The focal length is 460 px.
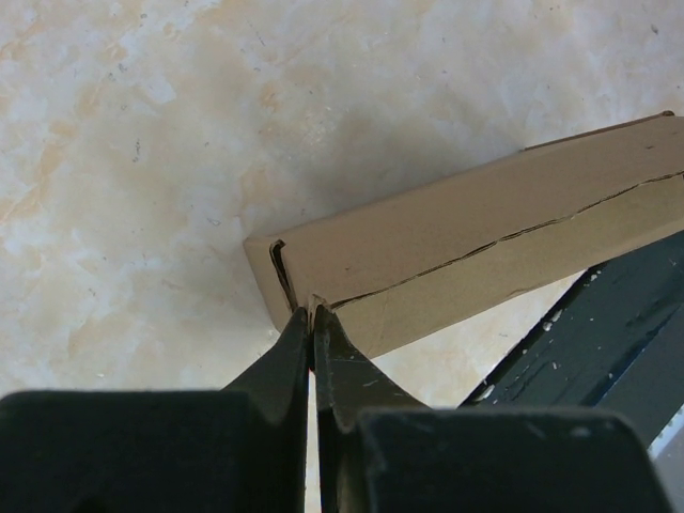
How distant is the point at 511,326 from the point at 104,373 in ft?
0.769

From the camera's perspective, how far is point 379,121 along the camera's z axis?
0.858ft

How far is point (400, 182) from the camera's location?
26.6 centimetres

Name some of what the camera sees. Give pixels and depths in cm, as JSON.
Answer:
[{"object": "box", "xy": [495, 235], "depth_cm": 14.6}]

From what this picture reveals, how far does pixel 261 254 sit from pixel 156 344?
72 millimetres

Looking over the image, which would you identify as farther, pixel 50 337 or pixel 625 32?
pixel 625 32

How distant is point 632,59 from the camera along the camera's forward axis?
1.020 feet

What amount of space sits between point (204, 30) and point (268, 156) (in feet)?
0.234

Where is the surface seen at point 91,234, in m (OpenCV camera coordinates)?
(-0.124, -0.011, 0.220)

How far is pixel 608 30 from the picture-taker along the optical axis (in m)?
0.305

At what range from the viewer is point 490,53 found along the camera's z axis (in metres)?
0.280

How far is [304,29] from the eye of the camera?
24.7 centimetres

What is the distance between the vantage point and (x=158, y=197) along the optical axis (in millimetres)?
228

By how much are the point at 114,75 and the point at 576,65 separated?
27.3 centimetres

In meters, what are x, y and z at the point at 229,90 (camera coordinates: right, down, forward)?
(-0.059, -0.086, 0.237)

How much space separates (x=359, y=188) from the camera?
259 millimetres

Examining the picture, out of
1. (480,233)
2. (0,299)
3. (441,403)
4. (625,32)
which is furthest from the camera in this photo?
(625,32)

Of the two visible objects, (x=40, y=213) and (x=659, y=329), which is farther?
(x=659, y=329)
